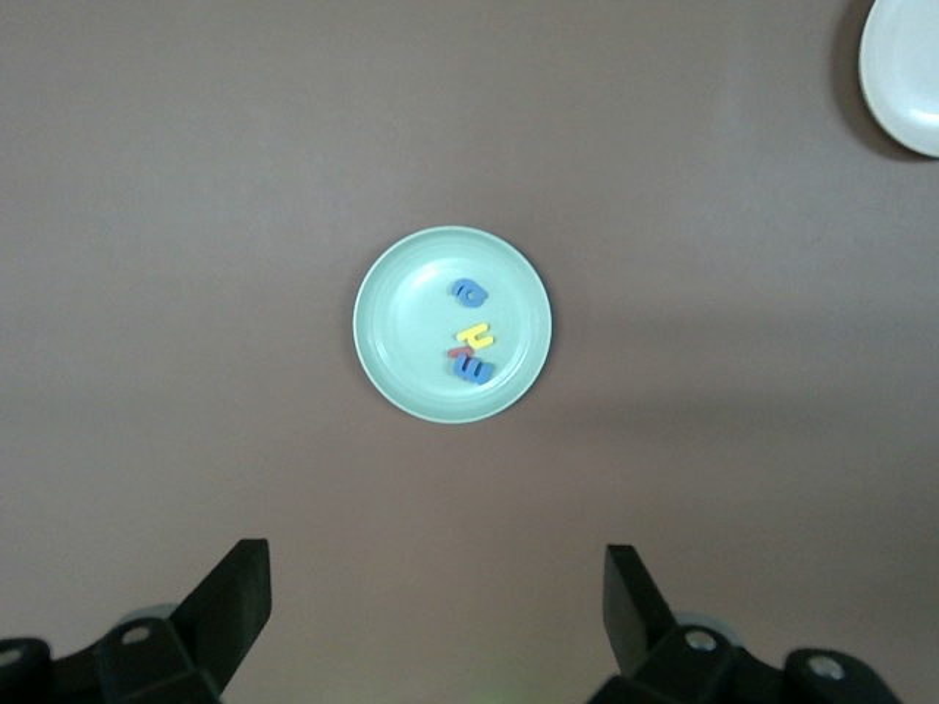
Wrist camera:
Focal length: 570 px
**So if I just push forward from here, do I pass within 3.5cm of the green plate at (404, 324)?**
no

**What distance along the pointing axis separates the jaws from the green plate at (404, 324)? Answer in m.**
around 0.437m

